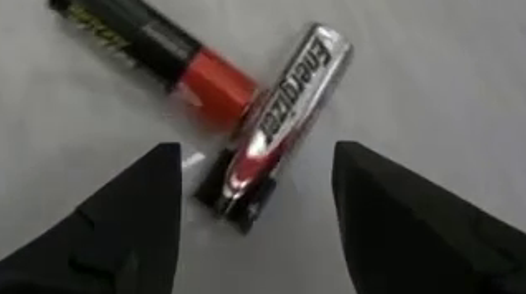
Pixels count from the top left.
To bring the Duracell battery near 131,30 to the silvery battery near 239,185, is the motion to the right or to the left in the image?
Options: left | right
-> right
Picture-wise, does getting the silvery battery near 239,185 to the Duracell battery near 131,30 require moving it down or up?
Options: down | up
-> up
Would the silvery battery near 239,185 turn out narrow enough for fingers spreading to 1 inch?
Options: No | Yes
-> Yes
